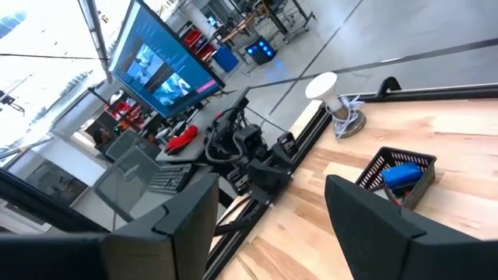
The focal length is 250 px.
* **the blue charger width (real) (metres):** 0.035
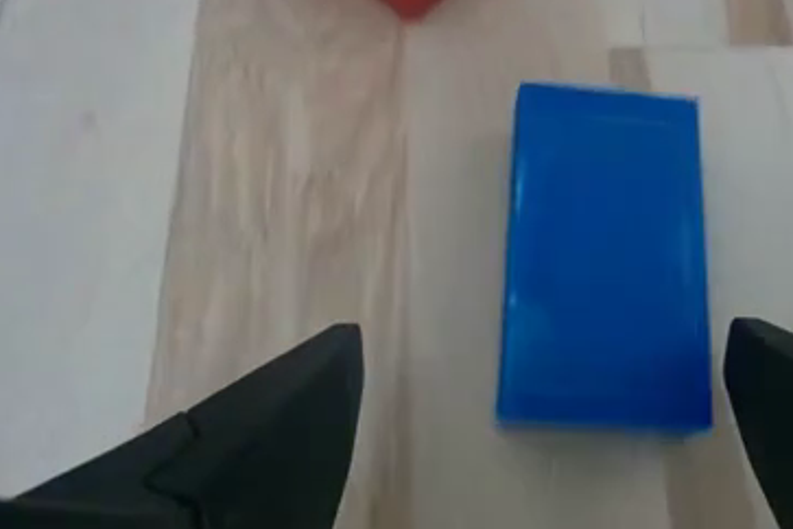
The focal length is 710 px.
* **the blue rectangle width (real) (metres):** 0.035
